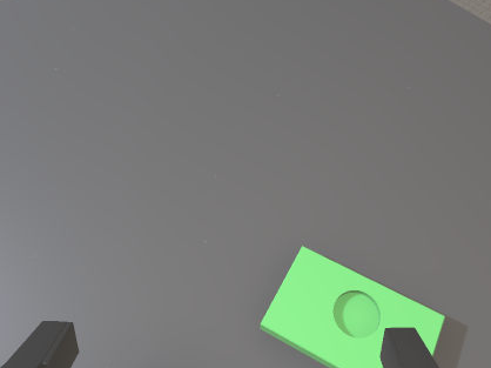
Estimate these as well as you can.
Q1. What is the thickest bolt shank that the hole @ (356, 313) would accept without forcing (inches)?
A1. 0.9 inches.

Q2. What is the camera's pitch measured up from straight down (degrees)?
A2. 32°.

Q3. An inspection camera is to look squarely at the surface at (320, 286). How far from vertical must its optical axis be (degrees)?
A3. 0°.

